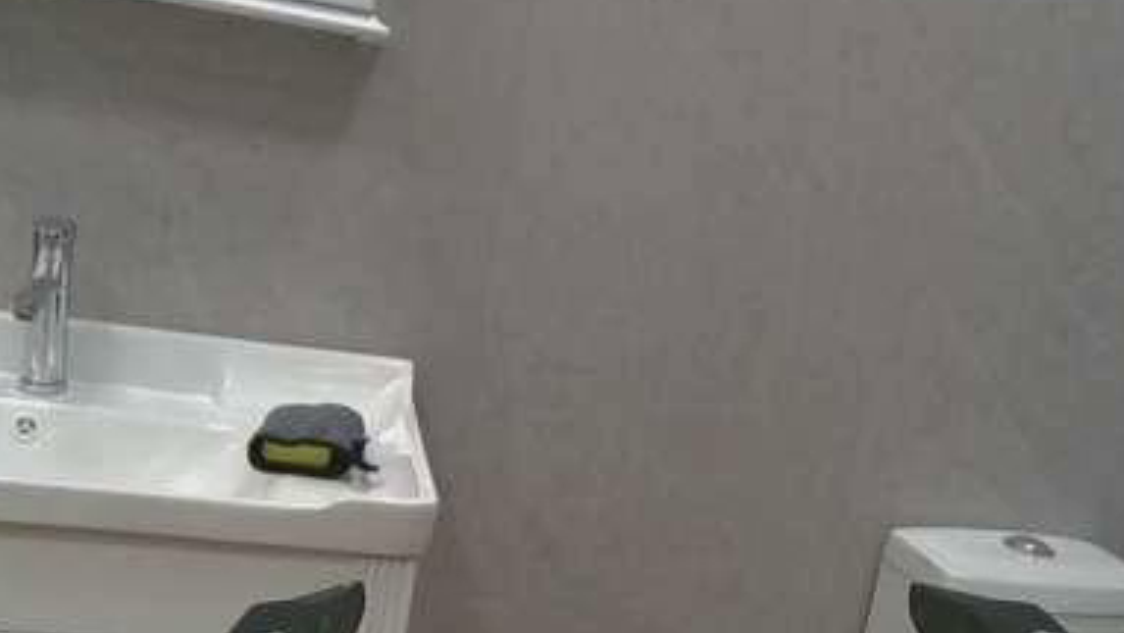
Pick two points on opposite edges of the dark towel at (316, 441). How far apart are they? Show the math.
Physical size: about 11.0 cm
Endpoints: (251, 441), (366, 441)
Size in the image = 366 - 251 = 115 px
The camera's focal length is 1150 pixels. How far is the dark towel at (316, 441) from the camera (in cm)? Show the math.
Distance = focal length * physical size / size in the image = 1150 * 11.0 / 115 = 110.0 cm
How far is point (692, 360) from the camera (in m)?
1.472
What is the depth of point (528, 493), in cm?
146.3
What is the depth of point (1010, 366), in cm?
156.4
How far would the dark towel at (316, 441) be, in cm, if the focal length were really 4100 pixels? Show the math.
Distance = focal length * physical size / size in the image = 4100 * 11.0 / 115 = 392.2 cm
